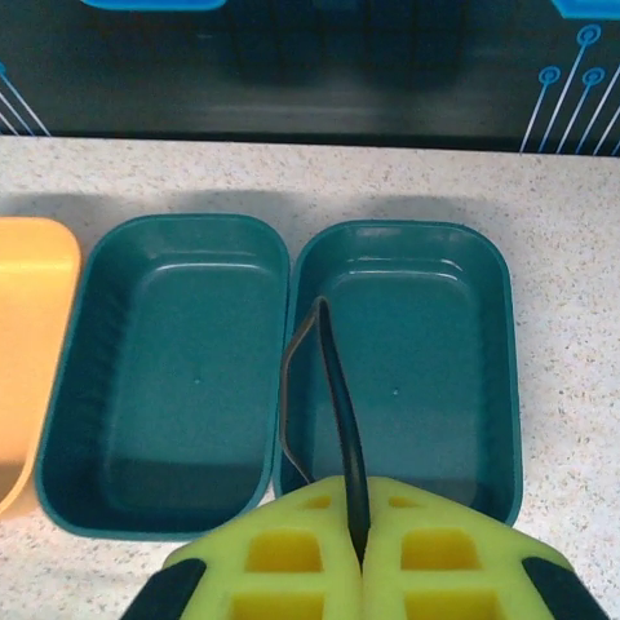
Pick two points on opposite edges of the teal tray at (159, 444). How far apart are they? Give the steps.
Physical size ≈ 32.9 cm
Edge pixels: (56, 382), (514, 364)
Apparent size = √((514 - 56)² + (382 - 364)²) = 458 px
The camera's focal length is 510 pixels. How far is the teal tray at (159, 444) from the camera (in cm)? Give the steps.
Distance = focal length · physical size / apparent size = 510 · 32.9 / 458 = 36.6 cm
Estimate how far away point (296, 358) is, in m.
0.395
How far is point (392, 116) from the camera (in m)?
0.486
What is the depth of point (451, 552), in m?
0.072
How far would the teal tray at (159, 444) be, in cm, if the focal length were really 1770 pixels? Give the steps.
Distance = focal length · physical size / apparent size = 1770 · 32.9 / 458 = 127.1 cm
